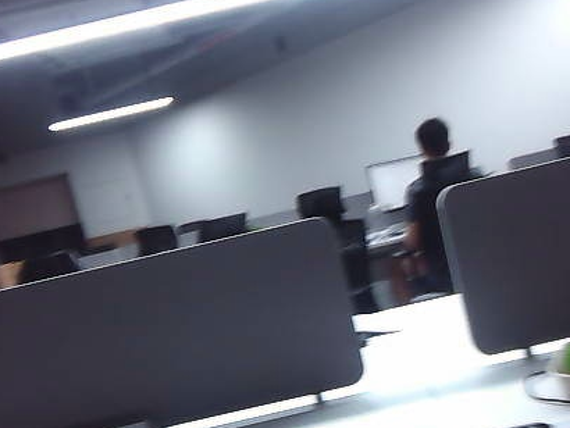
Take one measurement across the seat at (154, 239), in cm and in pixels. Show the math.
Real size ~ 21.4 cm
Endpoints: (139, 243), (176, 235)
Size in pixels = sqrt((176 - 139)**2 + (243 - 235)**2) = 38 px
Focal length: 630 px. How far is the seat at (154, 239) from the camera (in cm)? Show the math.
Depth = focal length * real size / size in pixels = 630 * 21.4 / 38 = 354.8 cm
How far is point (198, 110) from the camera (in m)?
5.75
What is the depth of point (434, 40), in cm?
501.5
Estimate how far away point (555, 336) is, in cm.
121.0
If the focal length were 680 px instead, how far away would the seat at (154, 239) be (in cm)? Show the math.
Depth = focal length * real size / size in pixels = 680 * 21.4 / 38 = 382.9 cm
